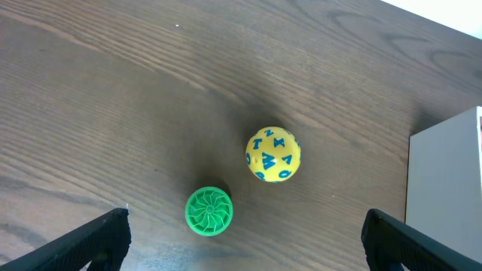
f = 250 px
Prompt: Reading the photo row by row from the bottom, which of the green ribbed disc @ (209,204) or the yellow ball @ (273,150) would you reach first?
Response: The green ribbed disc.

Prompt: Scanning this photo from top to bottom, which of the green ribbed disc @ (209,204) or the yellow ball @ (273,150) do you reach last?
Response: The green ribbed disc.

